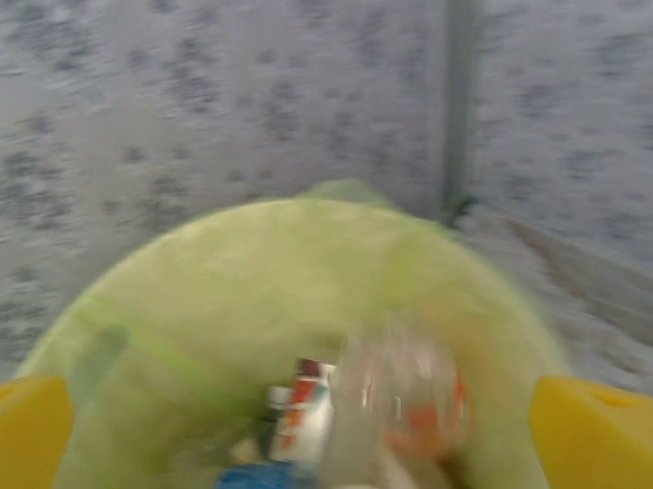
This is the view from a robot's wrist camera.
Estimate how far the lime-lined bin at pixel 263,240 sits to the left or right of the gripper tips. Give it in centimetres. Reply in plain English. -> The arm's lateral step to align the jaws with the lime-lined bin at pixel 263,240 is 2.1 centimeters to the left.
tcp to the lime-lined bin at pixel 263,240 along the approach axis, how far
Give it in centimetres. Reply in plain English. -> Moving straight along its axis, the tool tip reaches the level of the lime-lined bin at pixel 263,240 after 18.6 centimeters.
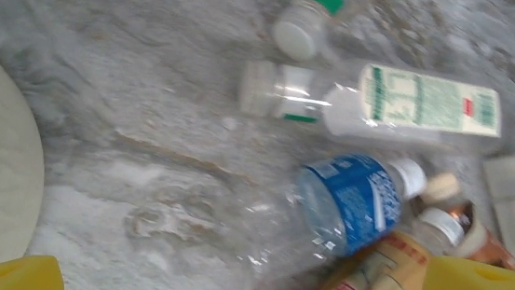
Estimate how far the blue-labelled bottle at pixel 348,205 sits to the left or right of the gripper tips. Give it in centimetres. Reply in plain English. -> The arm's lateral step to align the jaws with the blue-labelled bottle at pixel 348,205 is 7.1 centimeters to the right.
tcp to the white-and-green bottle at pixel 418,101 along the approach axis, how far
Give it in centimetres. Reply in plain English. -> Moving straight along its axis, the tool tip reaches the level of the white-and-green bottle at pixel 418,101 after 18.4 centimeters.
